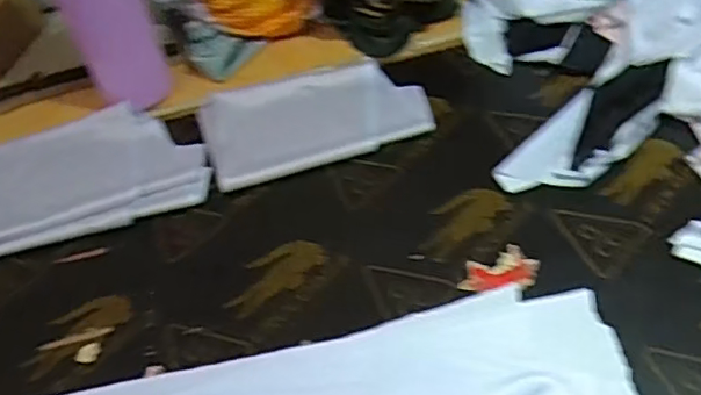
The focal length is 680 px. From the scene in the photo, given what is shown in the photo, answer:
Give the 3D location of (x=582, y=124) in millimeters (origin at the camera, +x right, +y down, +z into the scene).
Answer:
(255, -80, 751)

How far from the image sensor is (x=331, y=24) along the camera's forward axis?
91.5 centimetres

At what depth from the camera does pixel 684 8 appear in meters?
0.739

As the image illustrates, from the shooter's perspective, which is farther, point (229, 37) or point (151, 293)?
point (229, 37)

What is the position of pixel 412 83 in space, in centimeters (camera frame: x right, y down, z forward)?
(7.7, -14.2, 84.8)

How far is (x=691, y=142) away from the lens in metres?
0.724

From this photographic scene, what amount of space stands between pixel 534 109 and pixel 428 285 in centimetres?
27.1

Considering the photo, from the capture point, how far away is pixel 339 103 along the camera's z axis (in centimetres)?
83.9

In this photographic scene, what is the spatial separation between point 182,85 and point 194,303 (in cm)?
32.9

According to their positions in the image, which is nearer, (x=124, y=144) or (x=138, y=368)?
(x=138, y=368)

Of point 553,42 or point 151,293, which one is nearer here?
point 151,293

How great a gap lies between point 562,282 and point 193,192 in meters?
0.398

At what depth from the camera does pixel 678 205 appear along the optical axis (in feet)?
2.193

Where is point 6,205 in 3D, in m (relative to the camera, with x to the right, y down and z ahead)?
(-0.375, 0.008, 0.742)

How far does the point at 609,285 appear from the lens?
621mm

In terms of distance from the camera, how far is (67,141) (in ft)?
2.580

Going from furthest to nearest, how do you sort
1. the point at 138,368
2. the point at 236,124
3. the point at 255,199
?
the point at 236,124 → the point at 255,199 → the point at 138,368

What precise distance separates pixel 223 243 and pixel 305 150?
0.157m

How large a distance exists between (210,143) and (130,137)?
0.100 m

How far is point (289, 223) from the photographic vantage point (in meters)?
0.716

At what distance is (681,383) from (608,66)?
39.8 cm

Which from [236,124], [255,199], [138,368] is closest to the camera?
[138,368]

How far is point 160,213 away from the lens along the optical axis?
0.732 m
